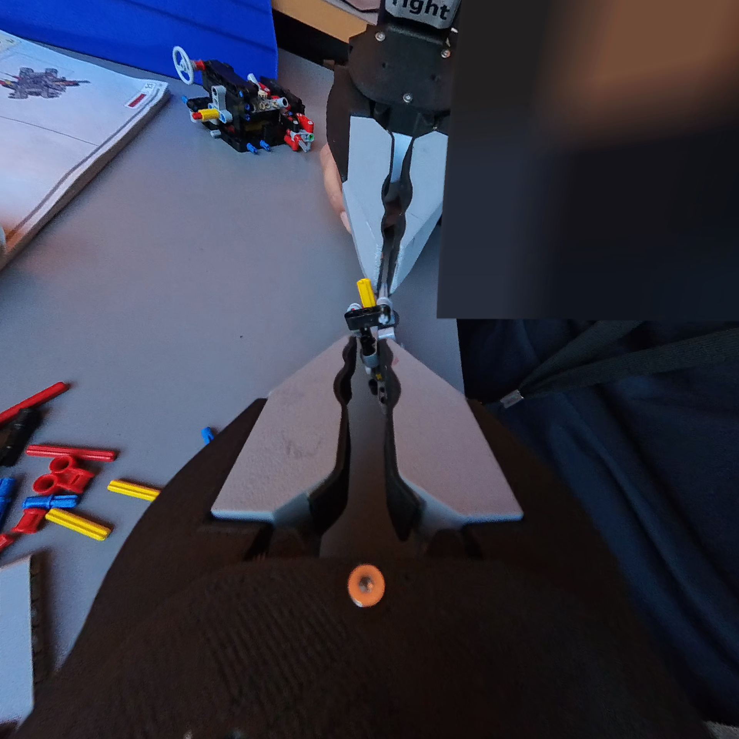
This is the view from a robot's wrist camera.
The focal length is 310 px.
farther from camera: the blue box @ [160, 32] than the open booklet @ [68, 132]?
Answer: yep
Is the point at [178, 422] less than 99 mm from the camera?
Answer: nope
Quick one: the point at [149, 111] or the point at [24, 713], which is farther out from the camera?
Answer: the point at [149, 111]
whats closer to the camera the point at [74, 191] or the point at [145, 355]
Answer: the point at [145, 355]
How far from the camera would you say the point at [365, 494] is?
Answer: about 167 mm
